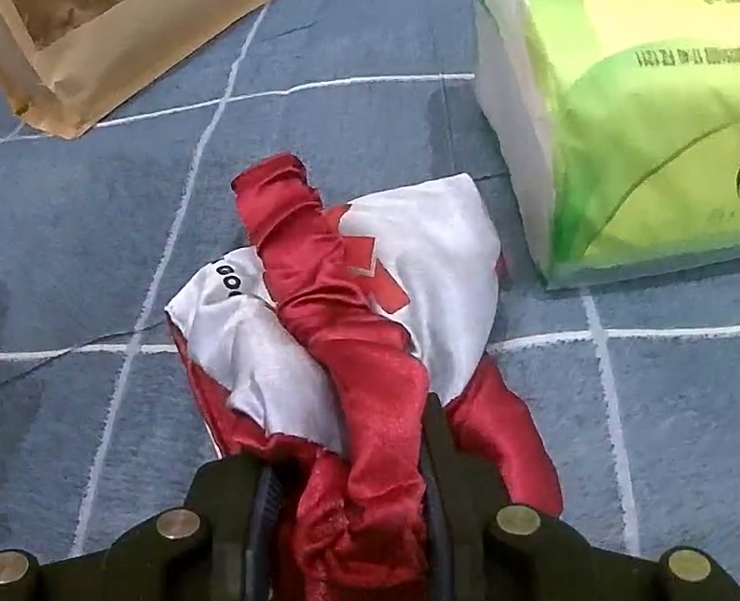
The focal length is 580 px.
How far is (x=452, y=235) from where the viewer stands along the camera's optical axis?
13.3 centimetres

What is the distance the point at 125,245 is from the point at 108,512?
9.2cm

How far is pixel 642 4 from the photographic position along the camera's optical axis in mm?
109

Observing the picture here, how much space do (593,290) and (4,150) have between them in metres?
0.268

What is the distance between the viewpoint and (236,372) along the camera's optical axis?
0.354ft

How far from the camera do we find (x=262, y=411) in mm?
98

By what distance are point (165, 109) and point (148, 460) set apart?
0.529 ft

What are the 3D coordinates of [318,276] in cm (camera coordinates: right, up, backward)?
(-1.1, 0.5, -12.5)

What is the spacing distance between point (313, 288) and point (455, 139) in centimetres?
9.5

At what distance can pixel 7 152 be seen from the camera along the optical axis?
234 millimetres

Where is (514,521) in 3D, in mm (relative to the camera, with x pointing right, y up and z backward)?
(21, -32, -77)

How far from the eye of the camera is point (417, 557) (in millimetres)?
82

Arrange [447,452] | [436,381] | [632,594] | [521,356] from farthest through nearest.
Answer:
[521,356] > [436,381] > [447,452] > [632,594]

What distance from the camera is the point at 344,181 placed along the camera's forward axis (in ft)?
0.603

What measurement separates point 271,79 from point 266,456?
184 millimetres

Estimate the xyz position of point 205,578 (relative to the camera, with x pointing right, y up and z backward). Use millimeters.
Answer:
(-22, -38, -70)

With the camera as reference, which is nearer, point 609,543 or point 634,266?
point 609,543

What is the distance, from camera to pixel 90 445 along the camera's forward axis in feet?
0.444

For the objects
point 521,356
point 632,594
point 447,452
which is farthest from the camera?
point 521,356

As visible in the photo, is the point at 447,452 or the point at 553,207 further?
the point at 553,207

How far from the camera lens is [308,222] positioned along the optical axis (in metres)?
0.134

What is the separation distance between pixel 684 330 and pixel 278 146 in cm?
14.8

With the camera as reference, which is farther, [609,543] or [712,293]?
[712,293]
